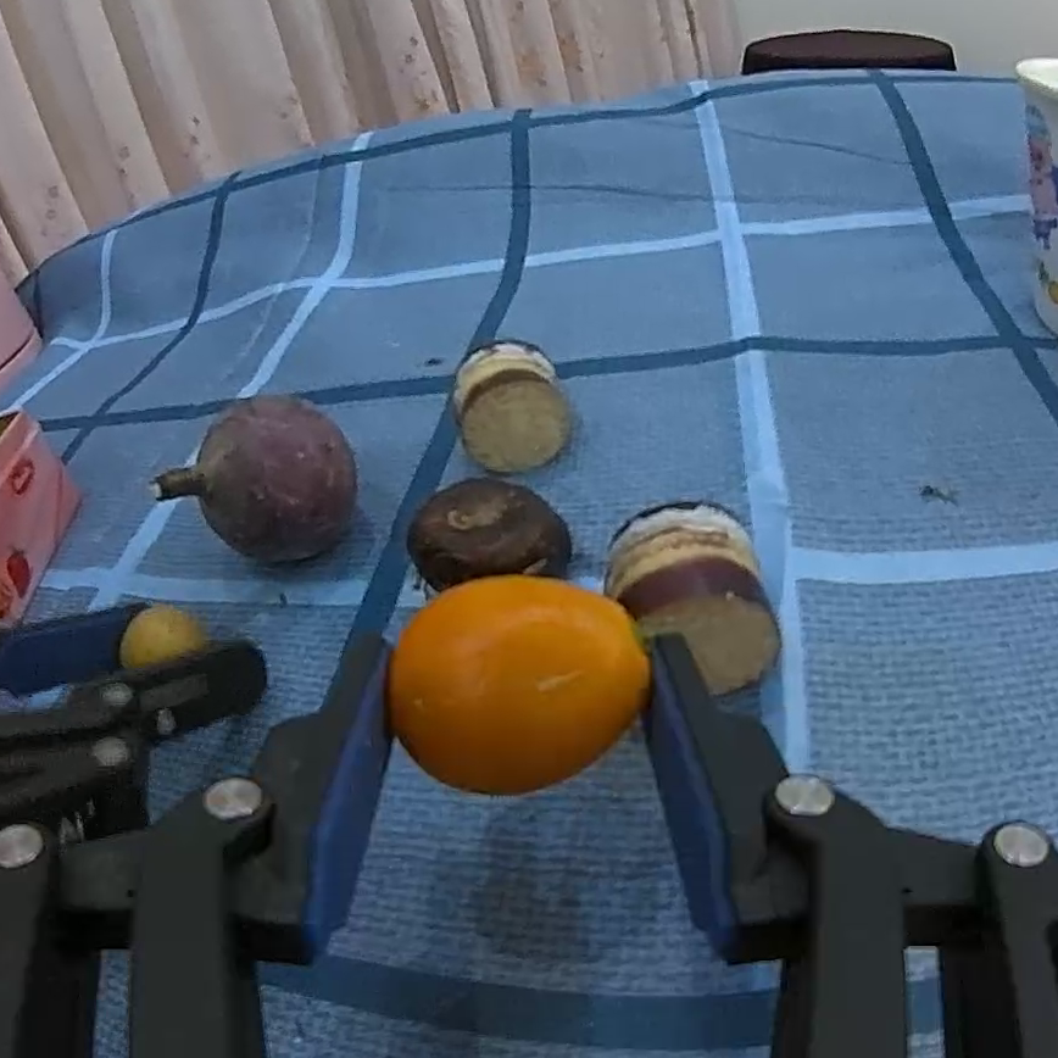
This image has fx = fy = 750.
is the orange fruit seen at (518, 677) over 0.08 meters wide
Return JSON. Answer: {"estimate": false}
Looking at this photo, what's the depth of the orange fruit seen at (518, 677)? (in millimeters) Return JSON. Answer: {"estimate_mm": 102}
